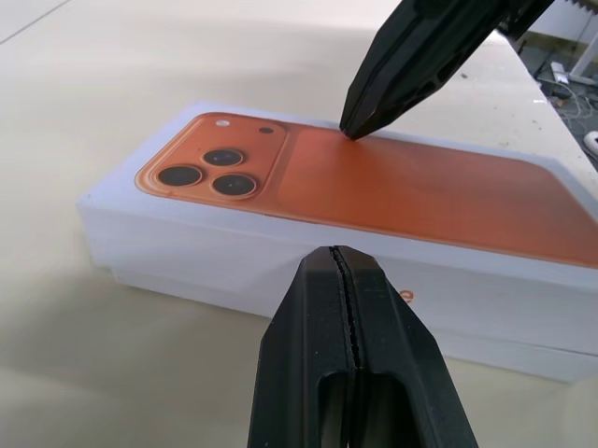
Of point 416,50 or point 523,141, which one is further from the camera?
point 523,141

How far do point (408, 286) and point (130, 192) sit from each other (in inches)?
3.60

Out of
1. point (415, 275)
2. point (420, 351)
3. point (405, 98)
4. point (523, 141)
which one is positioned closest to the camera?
point (420, 351)

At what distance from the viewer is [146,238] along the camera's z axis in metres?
0.12

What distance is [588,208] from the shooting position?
0.14m

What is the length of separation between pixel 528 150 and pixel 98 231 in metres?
0.26

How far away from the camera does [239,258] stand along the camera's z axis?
116 millimetres

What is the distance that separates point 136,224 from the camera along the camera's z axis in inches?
4.52

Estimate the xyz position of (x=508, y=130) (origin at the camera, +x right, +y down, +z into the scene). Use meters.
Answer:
(0.152, -0.069, 0.265)

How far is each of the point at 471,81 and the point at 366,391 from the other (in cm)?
32.1

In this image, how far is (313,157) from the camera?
14.9 centimetres

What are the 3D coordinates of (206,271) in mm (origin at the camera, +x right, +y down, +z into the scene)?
(-31, 15, 124)

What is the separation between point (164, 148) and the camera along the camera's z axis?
0.14 metres

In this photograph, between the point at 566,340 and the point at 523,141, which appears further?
the point at 523,141

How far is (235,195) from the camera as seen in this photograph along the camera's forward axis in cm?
12.1

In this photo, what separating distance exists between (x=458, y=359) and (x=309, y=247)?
0.07 meters

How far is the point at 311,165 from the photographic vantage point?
14.3 cm

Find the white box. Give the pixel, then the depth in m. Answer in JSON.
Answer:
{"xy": [523, 353], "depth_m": 0.119}
